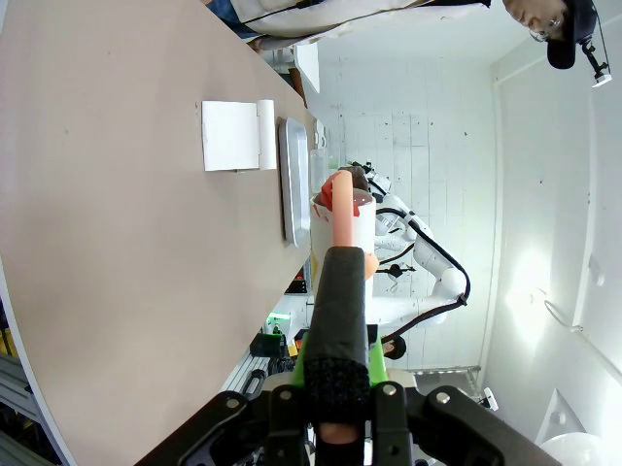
Identify whichever of the point at (272,178) and the table @ (118,194) lies farther from the camera. Reply in plain English. The more distant is the point at (272,178).
Would you say the point at (516,292) or the point at (95,193) is farther from the camera? Reply in plain English. The point at (516,292) is further.
What's the z-distance of the point at (79,139) from the camera (inches)? Reply in plain English. 9.5 inches from the camera.
Where along the depth axis is the point at (519,111), counting from the camera (inches)? Reply in plain English. Roughly 109.1 inches from the viewpoint.
How far is the point at (226,282) from me, looking through this camera (inches)? Reply in plain English. It's 22.1 inches away.
How far into the scene is the point at (383,163), counting from the camera (inches)? Reply in plain English. The camera is 147.5 inches from the point at (383,163).
What is the distance between the point at (95,193) and the table @ (118,194), measured point to point (inches)? Reply in plain English. They're about 1.2 inches apart.
How far would I have to move to get from the point at (79,139) to the point at (519,111) in a straight line (inches)? Reply in plain English. Approximately 137.9 inches.
